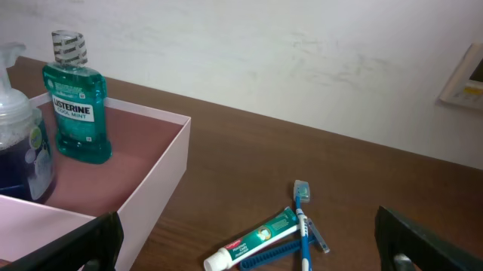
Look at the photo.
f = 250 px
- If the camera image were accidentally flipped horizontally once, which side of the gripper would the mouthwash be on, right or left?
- right
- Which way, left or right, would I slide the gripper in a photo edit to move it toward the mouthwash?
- left
